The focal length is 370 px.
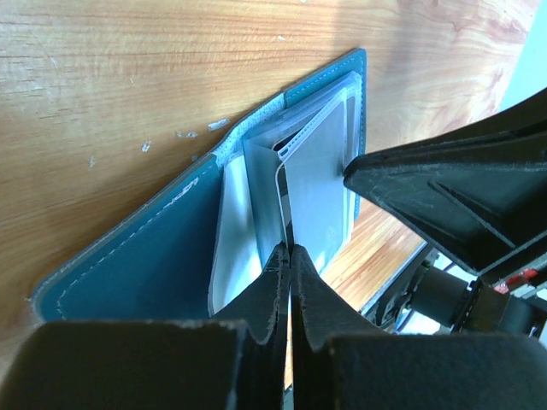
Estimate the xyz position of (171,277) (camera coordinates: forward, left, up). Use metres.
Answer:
(0.123, 0.034, -0.024)

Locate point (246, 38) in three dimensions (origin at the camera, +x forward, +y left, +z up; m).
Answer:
(0.115, 0.008, 0.052)

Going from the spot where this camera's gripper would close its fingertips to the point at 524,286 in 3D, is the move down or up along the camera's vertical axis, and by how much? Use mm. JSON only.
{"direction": "down", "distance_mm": 19}

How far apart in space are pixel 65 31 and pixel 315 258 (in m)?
0.134

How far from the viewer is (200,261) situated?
13.2cm

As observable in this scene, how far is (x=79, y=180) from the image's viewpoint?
0.092m

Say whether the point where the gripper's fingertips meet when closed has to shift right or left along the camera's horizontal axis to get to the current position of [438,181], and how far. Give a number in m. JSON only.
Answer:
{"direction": "right", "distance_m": 0.065}

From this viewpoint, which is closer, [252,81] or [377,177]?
[252,81]

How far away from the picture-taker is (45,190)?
0.087 m

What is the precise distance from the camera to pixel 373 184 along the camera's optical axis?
16.3 centimetres

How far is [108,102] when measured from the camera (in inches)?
3.54

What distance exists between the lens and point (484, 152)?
14.5 centimetres

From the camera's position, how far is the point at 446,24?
0.244 m

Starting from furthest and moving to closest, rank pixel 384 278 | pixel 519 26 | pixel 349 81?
pixel 519 26 → pixel 384 278 → pixel 349 81

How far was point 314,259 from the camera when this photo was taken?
0.177m

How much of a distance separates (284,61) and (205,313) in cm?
9.9

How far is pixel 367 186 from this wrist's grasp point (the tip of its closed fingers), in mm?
48

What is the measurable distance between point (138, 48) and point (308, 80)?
72mm

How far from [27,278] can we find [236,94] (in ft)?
0.253

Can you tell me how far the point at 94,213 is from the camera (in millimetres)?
98

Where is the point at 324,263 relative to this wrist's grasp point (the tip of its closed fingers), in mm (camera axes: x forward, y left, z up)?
(41, -20, -11)

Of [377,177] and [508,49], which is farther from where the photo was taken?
[508,49]

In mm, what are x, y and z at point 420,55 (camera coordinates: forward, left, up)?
(227, -92, 94)

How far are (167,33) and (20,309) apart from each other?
0.254 feet

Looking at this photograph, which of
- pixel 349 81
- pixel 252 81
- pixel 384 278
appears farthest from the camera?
pixel 384 278

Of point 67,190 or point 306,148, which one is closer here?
point 67,190

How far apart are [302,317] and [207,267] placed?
6.6 cm
